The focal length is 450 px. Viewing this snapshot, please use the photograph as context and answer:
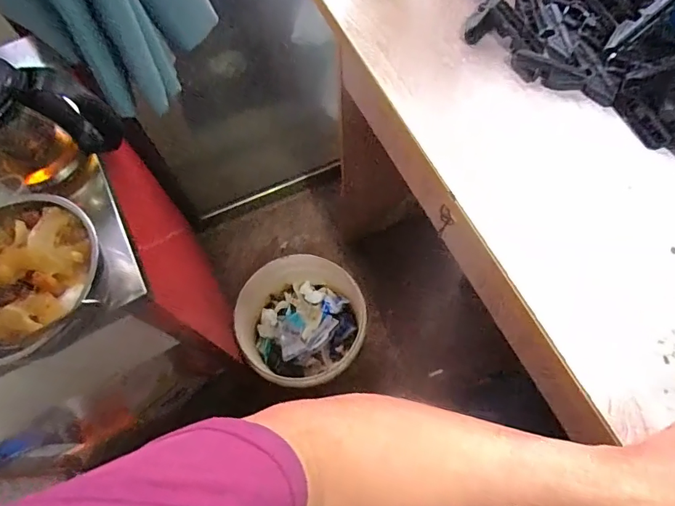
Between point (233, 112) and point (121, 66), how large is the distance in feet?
2.57

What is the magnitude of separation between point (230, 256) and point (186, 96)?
1.476 ft

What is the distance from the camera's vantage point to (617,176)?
0.42 m

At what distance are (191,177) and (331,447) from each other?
1.18 m

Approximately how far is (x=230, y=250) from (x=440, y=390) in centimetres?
66.0

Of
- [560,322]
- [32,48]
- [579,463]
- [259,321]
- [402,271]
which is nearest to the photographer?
[579,463]

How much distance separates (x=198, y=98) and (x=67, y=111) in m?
0.86

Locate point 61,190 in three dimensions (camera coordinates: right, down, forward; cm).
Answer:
(-30.7, -6.9, 49.9)

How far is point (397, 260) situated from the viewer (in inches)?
46.36

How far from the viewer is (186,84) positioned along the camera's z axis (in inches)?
46.99

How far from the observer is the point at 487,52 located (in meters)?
0.48

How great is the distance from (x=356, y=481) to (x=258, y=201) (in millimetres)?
1065

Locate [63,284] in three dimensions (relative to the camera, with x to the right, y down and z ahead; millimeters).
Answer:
(-241, 28, 395)

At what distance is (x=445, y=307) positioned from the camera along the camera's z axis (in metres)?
1.12

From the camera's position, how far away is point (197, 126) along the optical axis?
1280 millimetres

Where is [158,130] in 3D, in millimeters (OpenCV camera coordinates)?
(-486, -332, 1219)

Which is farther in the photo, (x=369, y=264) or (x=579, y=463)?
(x=369, y=264)

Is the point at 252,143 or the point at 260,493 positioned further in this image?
the point at 252,143

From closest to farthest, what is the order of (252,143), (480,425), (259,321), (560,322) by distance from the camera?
1. (480,425)
2. (560,322)
3. (259,321)
4. (252,143)

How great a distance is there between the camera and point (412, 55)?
48.1 centimetres

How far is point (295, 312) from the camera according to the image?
3.535 feet

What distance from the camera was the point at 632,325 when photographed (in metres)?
0.36
